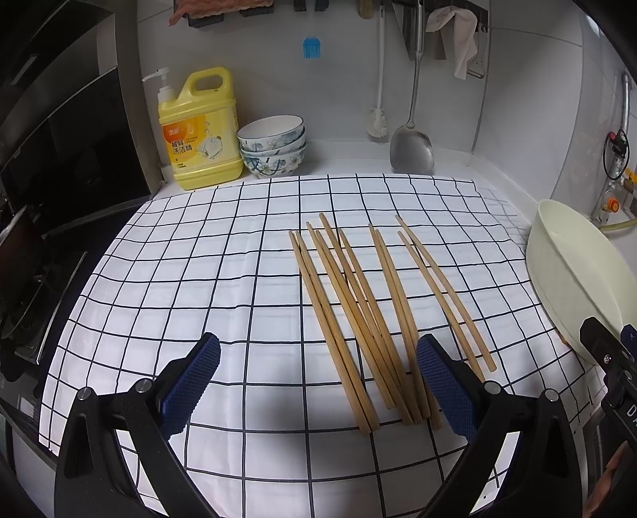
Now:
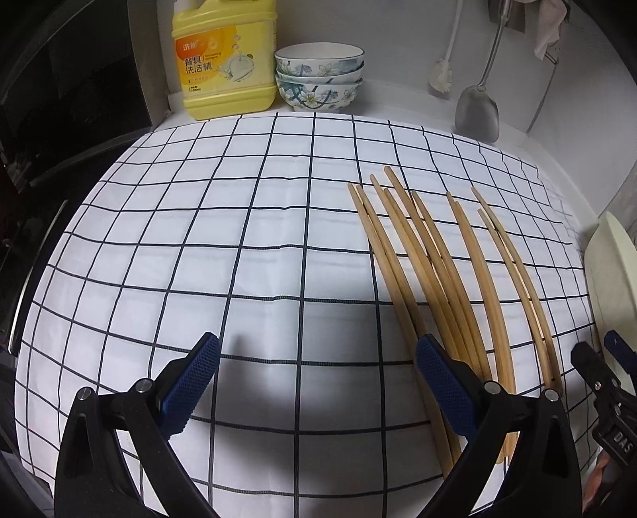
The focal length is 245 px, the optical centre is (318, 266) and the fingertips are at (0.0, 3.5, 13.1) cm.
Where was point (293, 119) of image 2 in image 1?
[254, 186]
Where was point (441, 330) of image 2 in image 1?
[350, 322]
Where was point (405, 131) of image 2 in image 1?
[341, 181]
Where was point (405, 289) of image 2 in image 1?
[321, 296]
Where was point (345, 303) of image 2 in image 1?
[280, 307]
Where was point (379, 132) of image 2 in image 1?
[319, 186]
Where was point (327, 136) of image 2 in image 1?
[279, 197]
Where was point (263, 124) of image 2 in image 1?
[233, 192]
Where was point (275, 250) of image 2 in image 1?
[238, 279]
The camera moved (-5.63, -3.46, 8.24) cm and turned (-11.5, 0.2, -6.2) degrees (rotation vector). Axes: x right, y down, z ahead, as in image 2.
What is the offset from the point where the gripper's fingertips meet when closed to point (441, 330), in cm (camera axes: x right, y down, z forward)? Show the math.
Match in image 1: (350, 322)
Lens distortion: too large to triangulate
Estimated depth ≈ 14.1 cm
Right of the camera ≈ 8.0 cm
Down from the camera ≈ 4.2 cm
From the fingertips = (right, down, depth) - fingertips = (8.0, 4.2, 14.1) - (0.0, 3.5, 13.1) = (8.0, 0.7, 1.0) cm
Between the fingers? no
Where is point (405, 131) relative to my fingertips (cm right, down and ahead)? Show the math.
Match in image 1: (341, 181)
Lens distortion: too large to triangulate
Estimated depth ≈ 26.2 cm
Right of the camera ≈ 11.0 cm
Down from the camera ≈ -17.1 cm
From the fingertips = (right, down, depth) - fingertips = (11.0, -17.1, 26.2) - (0.0, 3.5, 13.1) = (11.0, -20.6, 13.1) cm
Between the fingers? no
